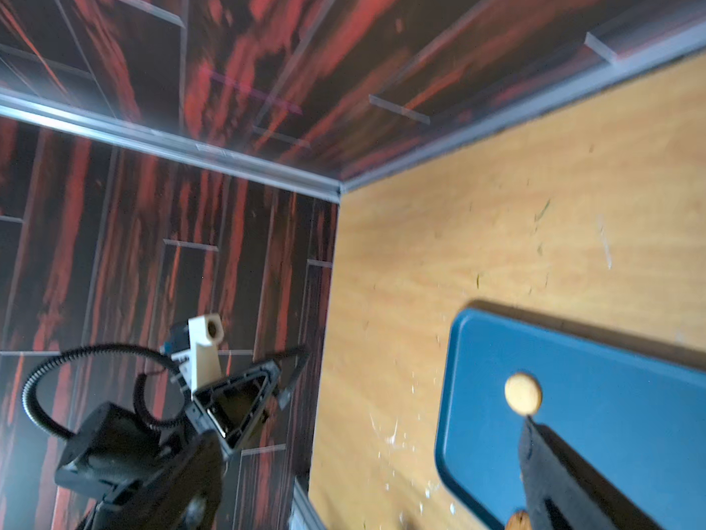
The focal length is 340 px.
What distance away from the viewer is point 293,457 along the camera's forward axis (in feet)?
2.944

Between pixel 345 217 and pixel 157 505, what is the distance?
769 mm

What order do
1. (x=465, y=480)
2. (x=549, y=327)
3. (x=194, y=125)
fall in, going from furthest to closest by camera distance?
(x=194, y=125), (x=465, y=480), (x=549, y=327)

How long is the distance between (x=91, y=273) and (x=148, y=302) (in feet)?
0.375

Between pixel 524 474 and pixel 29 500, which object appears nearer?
pixel 524 474

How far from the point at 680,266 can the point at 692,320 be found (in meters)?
0.040

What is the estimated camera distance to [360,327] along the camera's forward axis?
69.8cm

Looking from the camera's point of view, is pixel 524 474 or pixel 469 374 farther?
pixel 469 374

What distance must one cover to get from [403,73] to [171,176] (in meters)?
0.598

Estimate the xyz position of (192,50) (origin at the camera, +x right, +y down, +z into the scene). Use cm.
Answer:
(-18.8, -23.5, 39.6)

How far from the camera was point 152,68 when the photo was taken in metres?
0.450

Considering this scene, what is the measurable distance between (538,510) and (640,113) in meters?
0.355

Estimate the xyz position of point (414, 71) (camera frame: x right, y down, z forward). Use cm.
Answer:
(7.3, -21.1, 38.2)

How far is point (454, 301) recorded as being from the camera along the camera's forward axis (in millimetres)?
473

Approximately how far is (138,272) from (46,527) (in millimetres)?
472

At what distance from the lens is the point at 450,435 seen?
1.479 feet

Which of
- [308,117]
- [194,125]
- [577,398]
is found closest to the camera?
[577,398]

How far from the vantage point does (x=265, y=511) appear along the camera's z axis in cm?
86.8

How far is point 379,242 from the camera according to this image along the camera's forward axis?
0.672 metres

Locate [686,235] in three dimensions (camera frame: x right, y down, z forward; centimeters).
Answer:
(27.0, -2.2, 25.7)

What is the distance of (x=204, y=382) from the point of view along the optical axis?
346mm

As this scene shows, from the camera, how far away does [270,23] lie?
1.090 ft

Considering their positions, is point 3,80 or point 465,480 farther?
point 3,80
